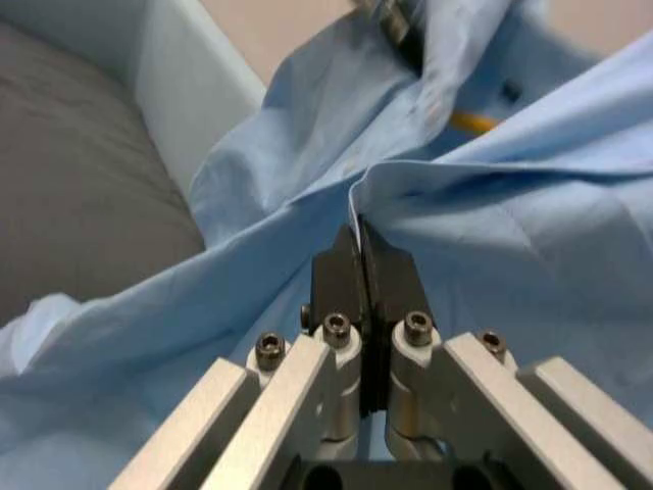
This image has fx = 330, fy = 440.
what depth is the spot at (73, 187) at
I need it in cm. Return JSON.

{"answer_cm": 73.9}

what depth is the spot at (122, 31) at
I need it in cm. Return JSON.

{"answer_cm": 120.0}

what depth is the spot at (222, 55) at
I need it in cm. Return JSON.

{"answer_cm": 105.0}

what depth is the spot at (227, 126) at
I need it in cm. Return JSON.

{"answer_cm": 99.7}

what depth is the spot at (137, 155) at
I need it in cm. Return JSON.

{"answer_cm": 100.2}

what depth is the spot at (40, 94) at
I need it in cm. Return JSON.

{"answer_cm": 85.9}

